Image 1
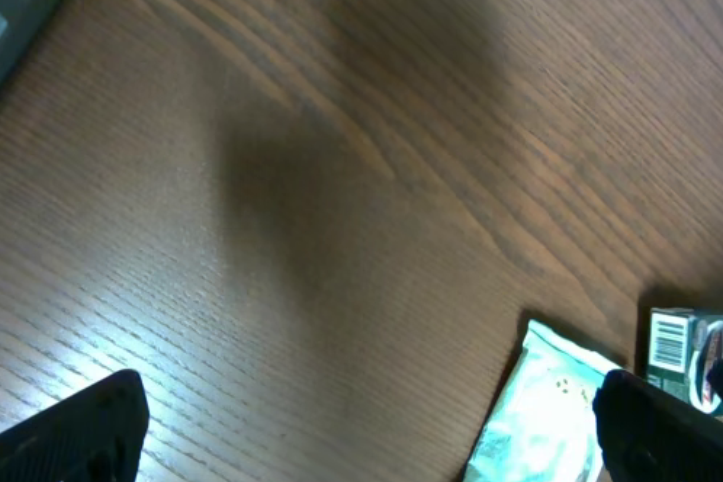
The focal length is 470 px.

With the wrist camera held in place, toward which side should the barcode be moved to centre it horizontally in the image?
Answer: left
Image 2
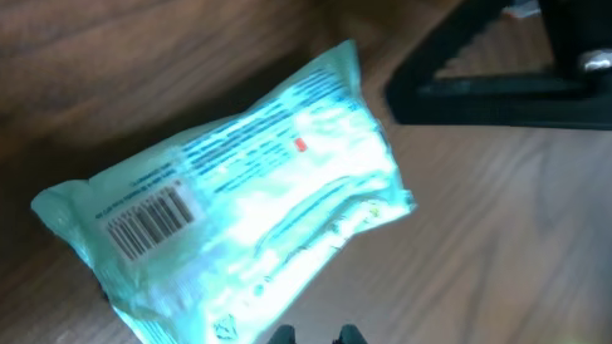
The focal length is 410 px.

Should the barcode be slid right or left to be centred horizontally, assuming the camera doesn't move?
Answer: right
